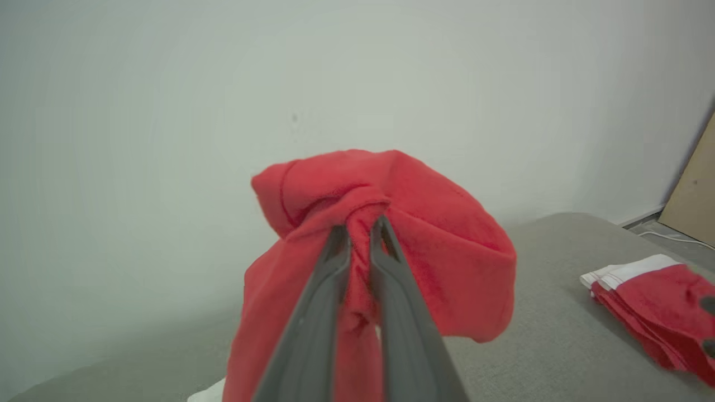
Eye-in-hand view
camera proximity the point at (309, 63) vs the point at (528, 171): point at (309, 63)
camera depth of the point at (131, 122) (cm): 34.9
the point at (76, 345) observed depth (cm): 43.7
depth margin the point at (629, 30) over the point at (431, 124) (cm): 10.0
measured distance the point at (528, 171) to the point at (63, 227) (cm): 90.0
